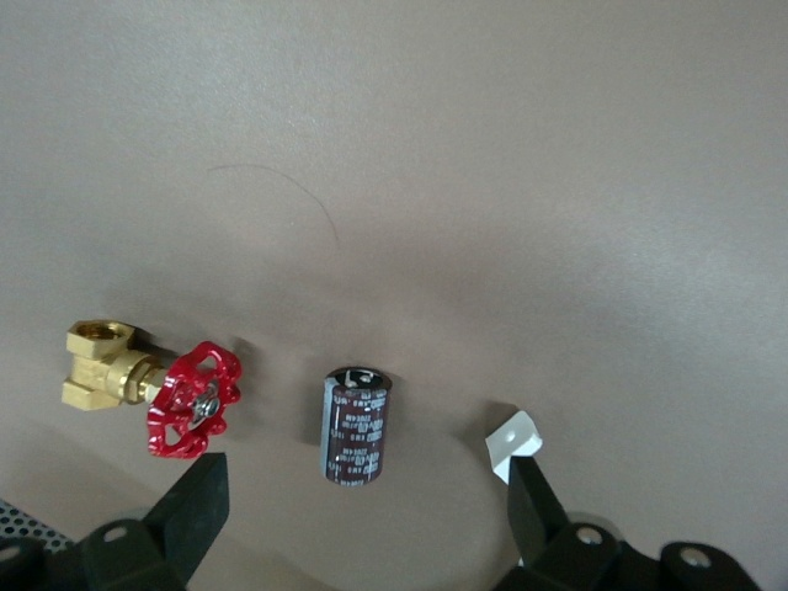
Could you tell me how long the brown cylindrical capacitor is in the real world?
The estimated length of the brown cylindrical capacitor is 53 millimetres.
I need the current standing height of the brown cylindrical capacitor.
The brown cylindrical capacitor stands 29 millimetres high.
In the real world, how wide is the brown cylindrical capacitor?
The brown cylindrical capacitor measures 27 millimetres across.
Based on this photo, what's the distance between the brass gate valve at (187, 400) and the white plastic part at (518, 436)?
A string stretched from the brass gate valve at (187, 400) to the white plastic part at (518, 436) would measure 144 millimetres.
